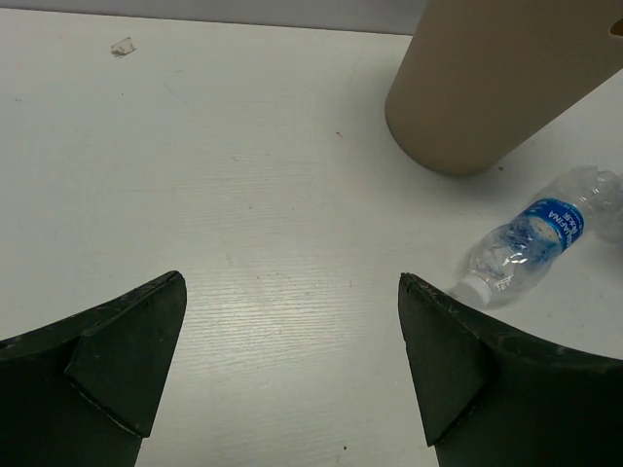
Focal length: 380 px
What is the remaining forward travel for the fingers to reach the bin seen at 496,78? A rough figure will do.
Still 22 centimeters.

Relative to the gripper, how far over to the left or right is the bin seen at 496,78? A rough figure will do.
Just about 16 centimeters right.

